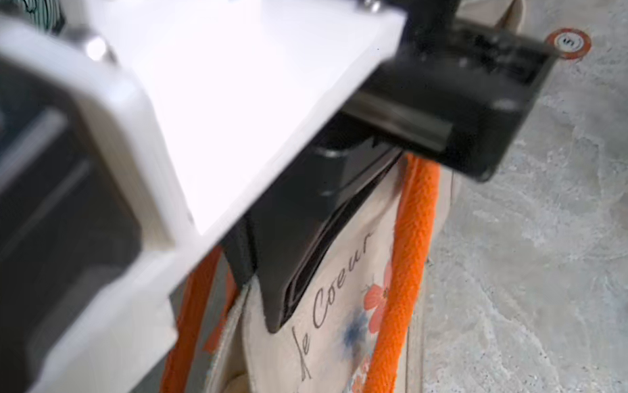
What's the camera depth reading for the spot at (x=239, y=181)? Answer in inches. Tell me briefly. Around 2.4 in.
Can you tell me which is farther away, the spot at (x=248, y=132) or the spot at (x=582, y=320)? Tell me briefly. The spot at (x=582, y=320) is farther.
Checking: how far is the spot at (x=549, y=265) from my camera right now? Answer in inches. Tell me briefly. Around 15.8 in.
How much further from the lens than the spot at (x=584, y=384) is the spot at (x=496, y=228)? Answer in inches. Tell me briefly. Just about 3.1 in.
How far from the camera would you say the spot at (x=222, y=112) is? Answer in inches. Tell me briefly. About 2.5 in.
